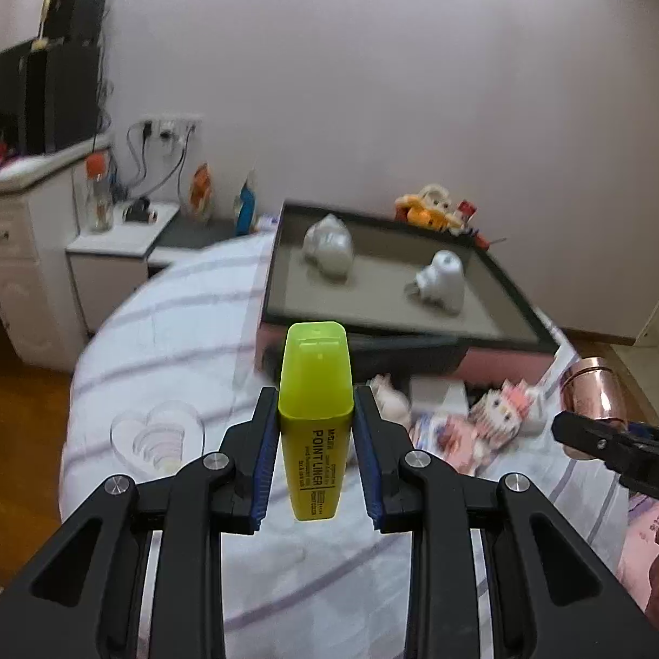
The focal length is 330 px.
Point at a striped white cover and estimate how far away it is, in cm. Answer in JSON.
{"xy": [318, 589], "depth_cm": 13.0}
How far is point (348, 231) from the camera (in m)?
0.426
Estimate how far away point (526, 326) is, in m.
0.306
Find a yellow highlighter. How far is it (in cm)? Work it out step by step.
Position in the image: (315, 391)
Edges: (279, 421), (350, 421)
Size in pixels = 350 - 279 = 71 px
Physical size ≈ 2.2 cm
Depth = focal length · physical size / size in pixels = 330 · 2.2 / 71 = 10.2 cm
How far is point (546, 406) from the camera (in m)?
0.265
